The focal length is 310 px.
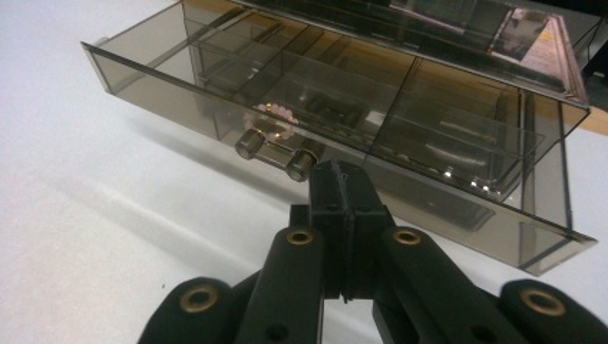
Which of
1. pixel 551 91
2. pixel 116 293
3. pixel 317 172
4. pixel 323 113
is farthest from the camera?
pixel 323 113

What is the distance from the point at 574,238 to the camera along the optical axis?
101mm

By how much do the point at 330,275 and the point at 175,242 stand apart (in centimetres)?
14.1

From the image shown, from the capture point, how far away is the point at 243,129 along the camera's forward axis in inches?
5.62

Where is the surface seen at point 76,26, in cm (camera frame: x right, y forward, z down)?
(-25.9, 35.3, -16.6)

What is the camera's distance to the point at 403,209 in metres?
0.12

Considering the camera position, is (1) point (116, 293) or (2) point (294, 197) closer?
(1) point (116, 293)

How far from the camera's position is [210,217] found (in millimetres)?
205

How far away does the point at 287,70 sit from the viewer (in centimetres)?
19.8

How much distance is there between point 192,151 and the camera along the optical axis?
0.24m

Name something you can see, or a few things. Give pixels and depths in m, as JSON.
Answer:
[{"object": "drawer handle", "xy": [277, 152], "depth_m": 0.139}]

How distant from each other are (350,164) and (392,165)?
0.02 m

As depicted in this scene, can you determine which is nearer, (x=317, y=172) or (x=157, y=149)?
(x=317, y=172)

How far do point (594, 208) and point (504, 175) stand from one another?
126 mm

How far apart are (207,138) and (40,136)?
0.12m

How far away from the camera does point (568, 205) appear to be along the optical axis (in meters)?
0.11

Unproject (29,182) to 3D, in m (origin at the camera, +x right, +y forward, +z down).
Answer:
(-0.186, 0.210, 0.007)

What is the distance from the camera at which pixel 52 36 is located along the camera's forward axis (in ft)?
1.09
